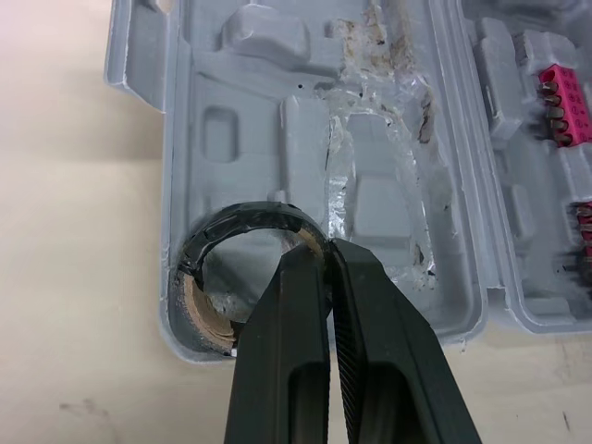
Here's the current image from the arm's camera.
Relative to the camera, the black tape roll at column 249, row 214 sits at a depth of 88 millimetres.
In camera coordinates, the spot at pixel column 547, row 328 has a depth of 145 millimetres.
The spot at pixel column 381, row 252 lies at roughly 152 millimetres from the camera.
